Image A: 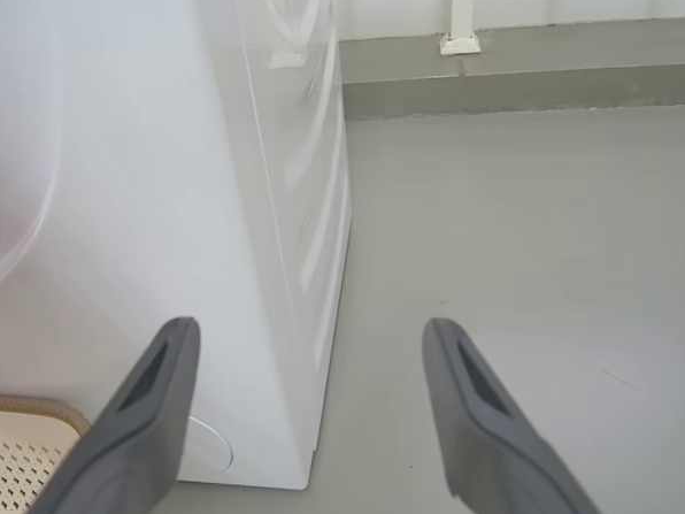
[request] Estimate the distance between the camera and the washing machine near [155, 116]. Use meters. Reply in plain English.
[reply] That's 0.252 metres.
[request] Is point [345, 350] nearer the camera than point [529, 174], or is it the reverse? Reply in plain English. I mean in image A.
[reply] It's point [345, 350].
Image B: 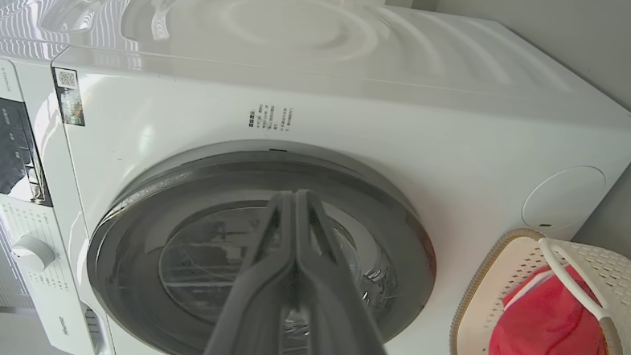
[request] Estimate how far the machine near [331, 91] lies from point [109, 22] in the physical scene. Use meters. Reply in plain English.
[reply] Estimated: 0.287 metres.
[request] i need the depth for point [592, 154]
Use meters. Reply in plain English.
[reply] Point [592, 154] sits about 0.467 metres away.
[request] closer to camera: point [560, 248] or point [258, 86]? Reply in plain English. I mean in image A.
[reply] The closer one is point [258, 86].
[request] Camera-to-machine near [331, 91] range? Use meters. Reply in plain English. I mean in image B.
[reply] 0.412 metres.
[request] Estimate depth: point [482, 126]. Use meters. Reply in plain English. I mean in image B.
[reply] About 0.438 metres.
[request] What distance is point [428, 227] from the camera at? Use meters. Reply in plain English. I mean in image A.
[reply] The depth is 0.736 metres.
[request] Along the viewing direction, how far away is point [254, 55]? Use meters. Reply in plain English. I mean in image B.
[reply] Somewhere near 0.437 metres.
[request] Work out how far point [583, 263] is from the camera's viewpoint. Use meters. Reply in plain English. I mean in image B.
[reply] Approximately 0.420 metres.
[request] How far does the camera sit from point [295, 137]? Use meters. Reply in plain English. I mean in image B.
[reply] Roughly 0.441 metres.
